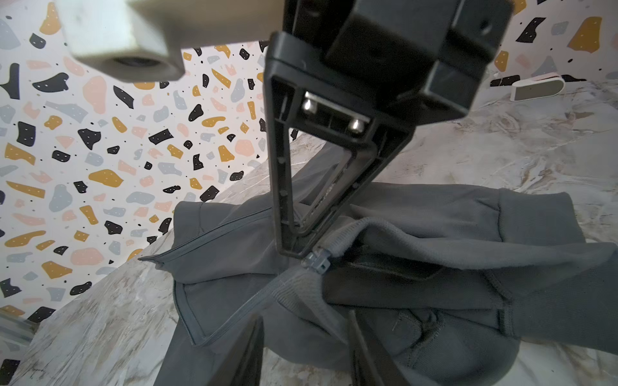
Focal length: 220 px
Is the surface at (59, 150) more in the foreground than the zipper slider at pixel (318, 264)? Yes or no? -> No
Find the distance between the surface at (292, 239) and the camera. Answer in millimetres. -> 109 mm
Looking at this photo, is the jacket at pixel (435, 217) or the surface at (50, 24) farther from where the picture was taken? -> The surface at (50, 24)
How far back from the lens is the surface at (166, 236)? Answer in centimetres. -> 59.2 cm
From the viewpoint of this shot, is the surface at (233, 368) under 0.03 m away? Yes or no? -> No
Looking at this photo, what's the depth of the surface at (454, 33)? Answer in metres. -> 0.059 m
